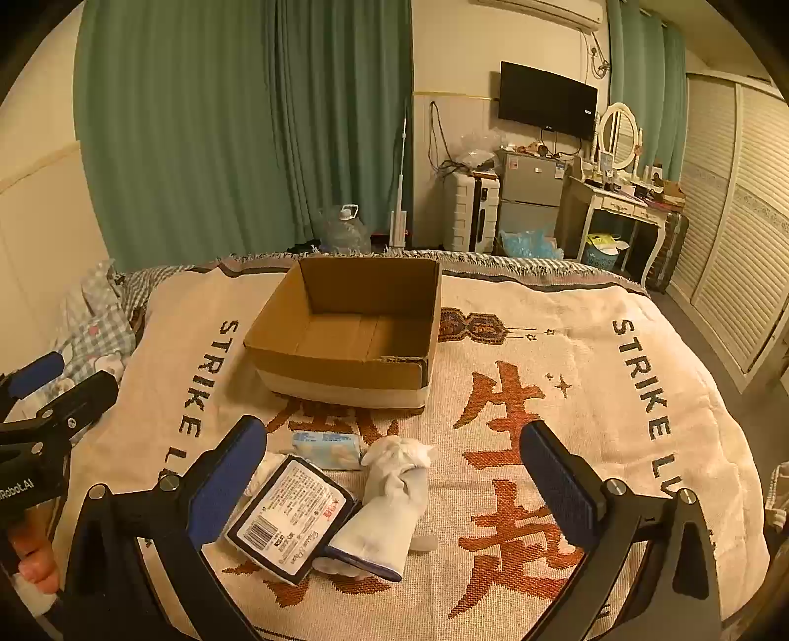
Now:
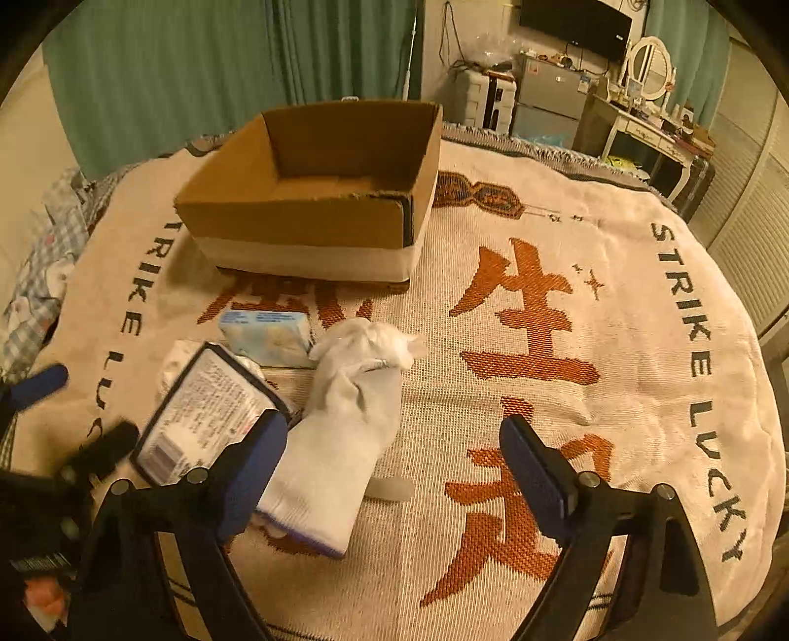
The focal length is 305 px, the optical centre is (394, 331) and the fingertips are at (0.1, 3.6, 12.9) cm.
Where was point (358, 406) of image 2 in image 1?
[405, 492]
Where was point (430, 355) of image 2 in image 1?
[442, 457]
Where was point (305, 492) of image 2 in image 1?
[379, 542]
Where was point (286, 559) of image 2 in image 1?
[350, 598]
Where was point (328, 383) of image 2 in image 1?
[383, 480]
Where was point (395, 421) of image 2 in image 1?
[426, 501]
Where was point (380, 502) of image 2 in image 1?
[415, 553]
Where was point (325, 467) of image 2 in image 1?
[389, 527]
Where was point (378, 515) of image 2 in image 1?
[415, 562]
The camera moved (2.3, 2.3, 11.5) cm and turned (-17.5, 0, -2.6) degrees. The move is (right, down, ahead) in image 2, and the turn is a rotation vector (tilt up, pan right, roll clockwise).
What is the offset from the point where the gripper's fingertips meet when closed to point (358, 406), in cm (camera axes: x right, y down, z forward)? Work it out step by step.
Same point in image 1: (405, 492)
Lens distortion: too large to triangulate
Estimated depth ≈ 14.9 cm
Right of the camera = (x − centre x) × depth / focal length = (358 − 394) × 14.9 / 305 = -1.8 cm
Down from the camera = (y − centre y) × depth / focal length = (406 − 331) × 14.9 / 305 = 3.7 cm
Offset = (right, down, depth) − fingertips = (-1.8, 3.7, 14.9) − (0.1, 3.6, 12.9) = (-1.9, 0.1, 2.0) cm
Between the fingers? no
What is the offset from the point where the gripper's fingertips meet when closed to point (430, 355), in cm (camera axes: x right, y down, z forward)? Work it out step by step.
Same point in image 1: (442, 457)
Lens distortion: small
Corrected for the turn = (442, 457) rotated by (17.5, 0, 2.6) degrees = (435, 359)
Disparity in x = 435 − 430 = 5 px, too small to triangulate
Estimated depth ≈ 24.4 cm
Right of the camera = (x − centre x) × depth / focal length = (430 − 394) × 24.4 / 305 = 2.9 cm
Down from the camera = (y − centre y) × depth / focal length = (355 − 331) × 24.4 / 305 = 1.9 cm
Offset = (right, down, depth) − fingertips = (2.9, 1.9, 24.4) − (0.1, 3.6, 12.9) = (2.8, -1.7, 11.5) cm
Between the fingers? no
